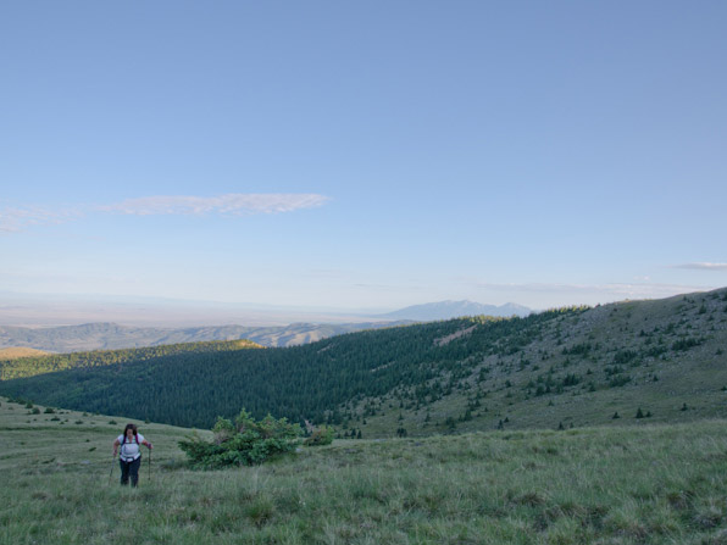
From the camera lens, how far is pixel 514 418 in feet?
97.6

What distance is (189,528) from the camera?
22.5 ft

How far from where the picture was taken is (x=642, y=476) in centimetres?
797

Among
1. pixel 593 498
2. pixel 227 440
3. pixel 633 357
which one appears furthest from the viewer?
pixel 633 357

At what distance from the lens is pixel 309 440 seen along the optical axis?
23.2 m

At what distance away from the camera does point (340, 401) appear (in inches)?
2809

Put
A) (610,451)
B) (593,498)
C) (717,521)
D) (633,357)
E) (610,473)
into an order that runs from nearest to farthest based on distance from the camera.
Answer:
(717,521)
(593,498)
(610,473)
(610,451)
(633,357)

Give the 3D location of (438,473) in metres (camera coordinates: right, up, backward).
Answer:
(1.97, -5.25, -10.15)

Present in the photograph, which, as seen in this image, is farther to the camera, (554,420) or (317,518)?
(554,420)

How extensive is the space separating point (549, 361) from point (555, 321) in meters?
16.1

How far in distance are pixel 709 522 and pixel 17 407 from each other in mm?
58625

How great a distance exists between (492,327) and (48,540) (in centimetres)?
7785

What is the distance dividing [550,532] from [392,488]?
364 centimetres

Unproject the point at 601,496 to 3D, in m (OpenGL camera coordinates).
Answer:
(4.42, -4.16, -7.07)

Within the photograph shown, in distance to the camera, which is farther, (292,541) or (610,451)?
(610,451)

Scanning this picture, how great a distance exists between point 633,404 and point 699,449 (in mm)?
17853

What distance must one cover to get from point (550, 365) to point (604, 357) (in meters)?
5.54

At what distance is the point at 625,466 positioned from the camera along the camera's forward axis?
918cm

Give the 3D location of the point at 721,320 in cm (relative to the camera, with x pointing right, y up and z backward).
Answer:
(3242, -437, -3416)

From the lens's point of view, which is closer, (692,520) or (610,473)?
(692,520)

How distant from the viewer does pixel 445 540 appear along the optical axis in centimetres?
569

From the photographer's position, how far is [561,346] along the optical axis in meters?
45.2

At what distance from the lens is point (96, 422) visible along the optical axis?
38.6m
